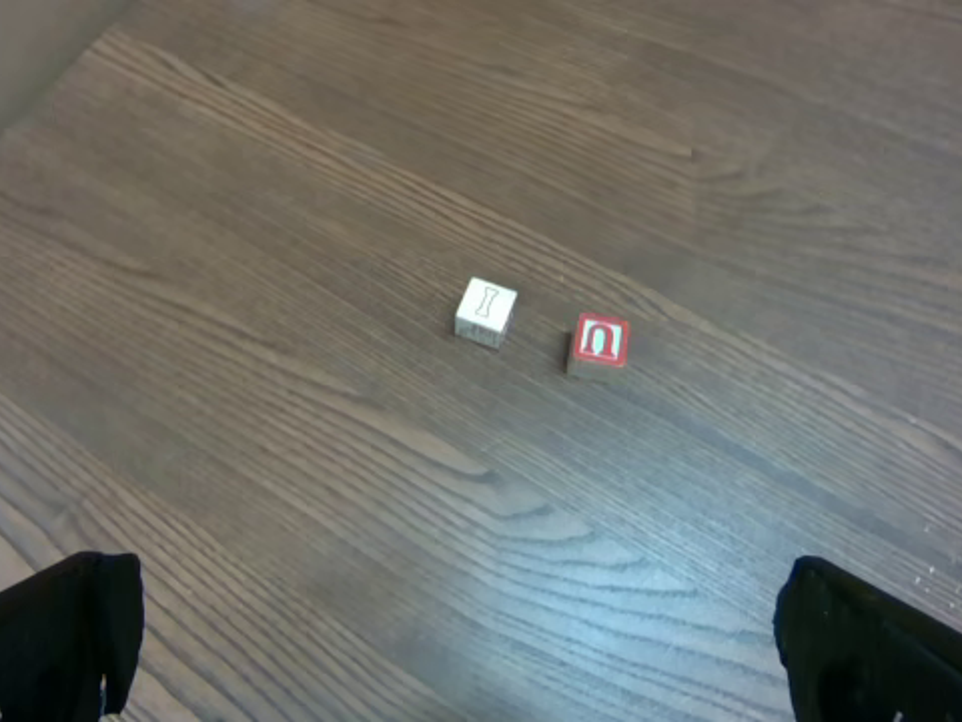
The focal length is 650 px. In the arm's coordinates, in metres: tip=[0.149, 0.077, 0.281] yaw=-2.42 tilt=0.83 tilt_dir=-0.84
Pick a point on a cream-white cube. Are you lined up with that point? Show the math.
Cream-white cube: at (486, 309)
Spot straight below the gripper: (437, 613)
Gap right in the picture ≈ 0.028 m
Gap up in the picture ≈ 0.173 m
Picture right, in the arm's axes = (cos(yaw), sin(yaw)) = (cos(-2.42), sin(-2.42)) = (-0.751, -0.661)
Picture up, in the arm's axes = (-sin(yaw), cos(yaw)) = (0.661, -0.751)
Move = gap right * picture right + gap up * picture up = 0.028 * (-0.751, -0.661) + 0.173 * (0.661, -0.751) = (0.093, -0.148) m
Target = tip + move = (0.149, 0.077) + (0.093, -0.148) = (0.242, -0.071) m
Distance to move = sqrt(0.093^2 + (-0.148)^2) = 0.175 m
Lined up (within 0.02 m)? 0.175 >= 0.02, so no
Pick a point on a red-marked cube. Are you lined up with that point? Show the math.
Red-marked cube: at (602, 337)
Spot straight below the gripper: (437, 613)
Gap right in the picture ≈ 0.096 m
Gap up in the picture ≈ 0.154 m
Picture right, in the arm's axes = (cos(yaw), sin(yaw)) = (cos(-2.42), sin(-2.42)) = (-0.751, -0.661)
Picture up, in the arm's axes = (-sin(yaw), cos(yaw)) = (0.661, -0.751)
Move = gap right * picture right + gap up * picture up = 0.096 * (-0.751, -0.661) + 0.154 * (0.661, -0.751) = (0.030, -0.179) m
Target = tip + move = (0.149, 0.077) + (0.030, -0.179) = (0.179, -0.102) m
Distance to move = sqrt(0.030^2 + (-0.179)^2) = 0.181 m
Lined up (within 0.02 m)? 0.181 >= 0.02, so no
